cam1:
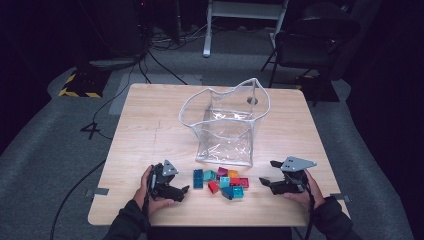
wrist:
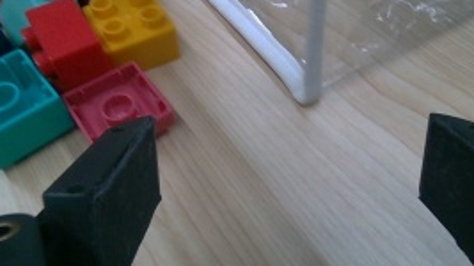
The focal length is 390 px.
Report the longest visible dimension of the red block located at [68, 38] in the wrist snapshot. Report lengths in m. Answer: roughly 0.035 metres
